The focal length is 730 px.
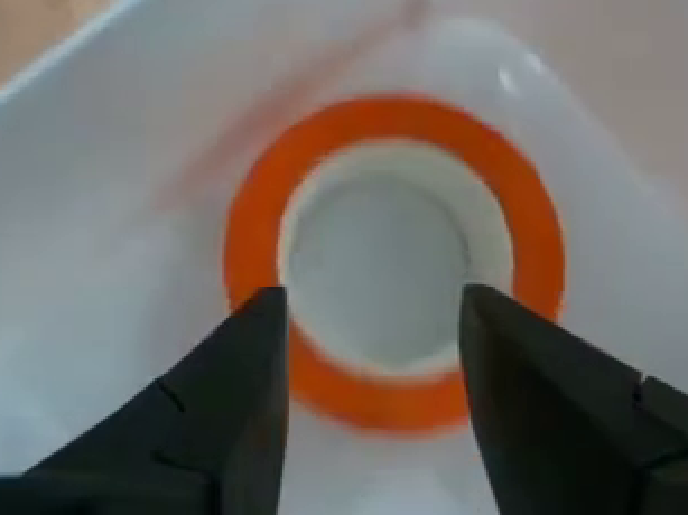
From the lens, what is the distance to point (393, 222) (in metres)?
0.14

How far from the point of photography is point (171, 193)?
15.7cm

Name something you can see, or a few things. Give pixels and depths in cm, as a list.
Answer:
- orange tape roll (391, 263): 14.5 cm

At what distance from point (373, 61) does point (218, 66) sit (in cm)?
3.6

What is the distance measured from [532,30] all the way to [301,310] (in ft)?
0.28

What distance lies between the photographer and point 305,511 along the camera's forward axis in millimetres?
153

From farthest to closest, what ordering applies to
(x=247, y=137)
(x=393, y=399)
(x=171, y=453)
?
(x=247, y=137) > (x=393, y=399) > (x=171, y=453)

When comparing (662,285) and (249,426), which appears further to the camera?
(662,285)

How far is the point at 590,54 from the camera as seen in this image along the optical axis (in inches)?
6.67

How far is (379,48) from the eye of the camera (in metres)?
0.17

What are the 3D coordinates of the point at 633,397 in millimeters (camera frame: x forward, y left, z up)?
(75, -29, -14)

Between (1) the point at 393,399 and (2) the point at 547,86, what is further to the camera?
(2) the point at 547,86

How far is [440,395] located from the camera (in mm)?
138

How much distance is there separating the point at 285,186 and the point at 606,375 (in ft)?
0.23

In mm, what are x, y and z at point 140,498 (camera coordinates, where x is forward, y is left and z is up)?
(40, 11, -13)

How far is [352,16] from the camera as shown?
15.8 cm

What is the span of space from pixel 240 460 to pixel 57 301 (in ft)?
0.33

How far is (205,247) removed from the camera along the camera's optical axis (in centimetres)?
15.7
